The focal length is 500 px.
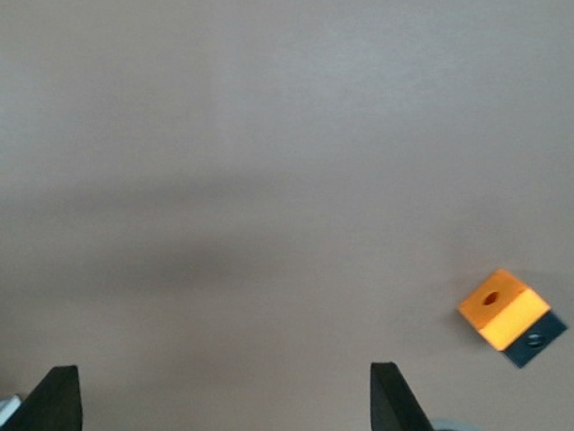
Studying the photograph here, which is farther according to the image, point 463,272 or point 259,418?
point 259,418

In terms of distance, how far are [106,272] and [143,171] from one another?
0.460 feet

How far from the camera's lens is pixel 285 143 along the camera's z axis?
1.937ft

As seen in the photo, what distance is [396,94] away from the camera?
1.899 feet

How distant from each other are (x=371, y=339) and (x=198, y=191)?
0.944 ft

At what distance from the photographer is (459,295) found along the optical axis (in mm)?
628

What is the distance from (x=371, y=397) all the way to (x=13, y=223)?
57.0cm

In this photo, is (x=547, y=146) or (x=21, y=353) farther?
(x=21, y=353)

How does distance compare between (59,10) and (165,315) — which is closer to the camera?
(59,10)

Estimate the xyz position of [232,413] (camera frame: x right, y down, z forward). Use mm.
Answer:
(-73, 262, 662)

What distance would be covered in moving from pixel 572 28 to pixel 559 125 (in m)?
0.109

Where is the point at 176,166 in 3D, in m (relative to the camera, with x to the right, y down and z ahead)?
(-0.135, -0.060, 0.596)

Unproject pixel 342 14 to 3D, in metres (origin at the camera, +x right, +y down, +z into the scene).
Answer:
(0.063, -0.231, 0.560)

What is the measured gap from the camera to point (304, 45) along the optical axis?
1.860ft

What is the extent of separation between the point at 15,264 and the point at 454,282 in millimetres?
557

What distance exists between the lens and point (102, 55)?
568 mm

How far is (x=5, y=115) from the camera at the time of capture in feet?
1.908

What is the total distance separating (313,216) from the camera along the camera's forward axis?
60.8cm

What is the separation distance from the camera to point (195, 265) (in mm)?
620

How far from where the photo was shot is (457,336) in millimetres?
638

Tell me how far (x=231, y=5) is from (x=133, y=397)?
1.690 ft
